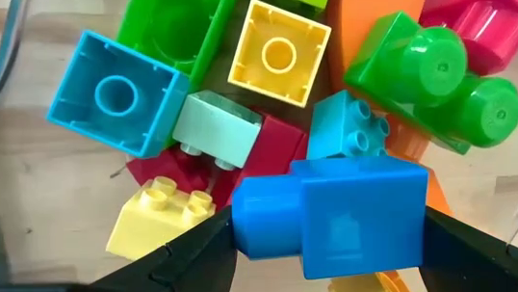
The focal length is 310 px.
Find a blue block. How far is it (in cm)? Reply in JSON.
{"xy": [329, 218], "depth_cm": 8.9}
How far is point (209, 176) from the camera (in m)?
0.161
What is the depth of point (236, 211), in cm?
9.4
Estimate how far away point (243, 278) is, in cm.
19.9
